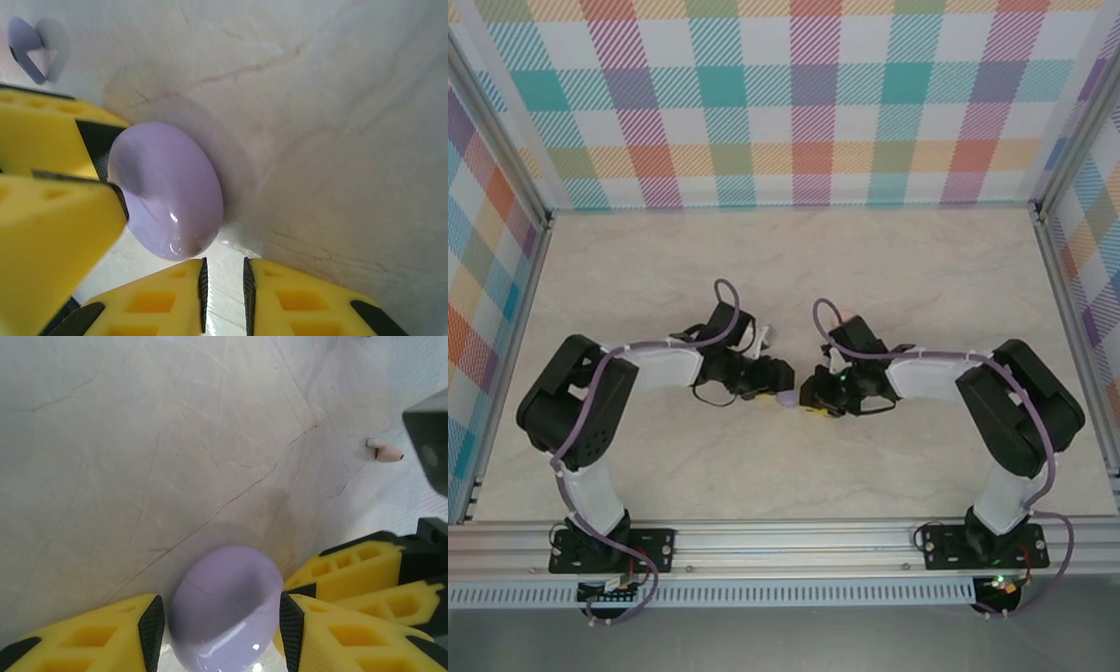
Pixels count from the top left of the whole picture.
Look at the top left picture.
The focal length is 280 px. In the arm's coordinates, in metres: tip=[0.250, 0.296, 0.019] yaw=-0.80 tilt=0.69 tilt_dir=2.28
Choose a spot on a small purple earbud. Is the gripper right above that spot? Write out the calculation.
Small purple earbud: at (26, 46)
Going straight down, the gripper lands at: (241, 257)
Gap right in the image ~ -0.124 m
Gap up in the image ~ 0.072 m
Image right, in the arm's axes = (cos(yaw), sin(yaw)) = (cos(-0.80), sin(-0.80)) = (0.697, -0.717)
Image up, in the arm's axes = (-sin(yaw), cos(yaw)) = (0.717, 0.697)
Move = gap right * image right + gap up * image up = -0.124 * (0.697, -0.717) + 0.072 * (0.717, 0.697) = (-0.035, 0.139) m
New position = tip + move = (0.250, 0.296) + (-0.035, 0.139) = (0.215, 0.435) m
Distance to move = sqrt((-0.035)**2 + 0.139**2) = 0.143 m
Lined up (within 0.02 m)? 0.143 >= 0.02, so no
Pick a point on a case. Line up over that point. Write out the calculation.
Case: at (164, 200)
Going straight down, the gripper lands at: (241, 257)
Gap right in the image ~ -0.015 m
Gap up in the image ~ 0.028 m
Image right, in the arm's axes = (cos(yaw), sin(yaw)) = (cos(-0.80), sin(-0.80)) = (0.697, -0.717)
Image up, in the arm's axes = (-sin(yaw), cos(yaw)) = (0.717, 0.697)
Move = gap right * image right + gap up * image up = -0.015 * (0.697, -0.717) + 0.028 * (0.717, 0.697) = (0.010, 0.030) m
New position = tip + move = (0.250, 0.296) + (0.010, 0.030) = (0.260, 0.326) m
Distance to move = sqrt(0.010**2 + 0.030**2) = 0.032 m
Lined up already (within 0.02 m)? 0.032 >= 0.02, so no
